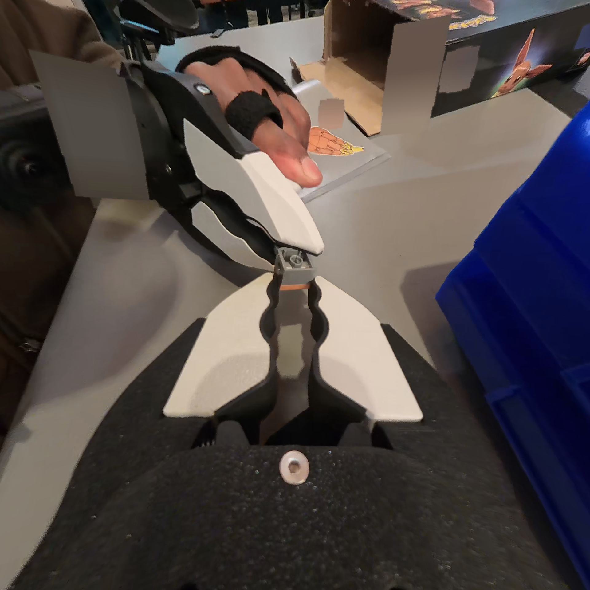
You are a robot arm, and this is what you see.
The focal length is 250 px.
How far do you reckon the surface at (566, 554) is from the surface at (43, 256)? approx. 384 millimeters
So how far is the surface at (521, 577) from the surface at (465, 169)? approx. 325 millimeters
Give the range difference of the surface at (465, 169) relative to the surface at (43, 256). approx. 58 millimeters
